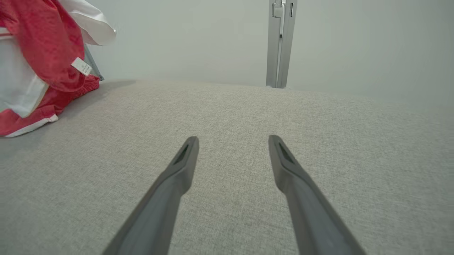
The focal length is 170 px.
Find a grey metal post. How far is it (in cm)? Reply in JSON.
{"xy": [281, 42], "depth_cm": 57.1}
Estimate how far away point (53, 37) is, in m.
0.29
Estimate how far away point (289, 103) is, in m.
0.30
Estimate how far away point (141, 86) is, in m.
0.42
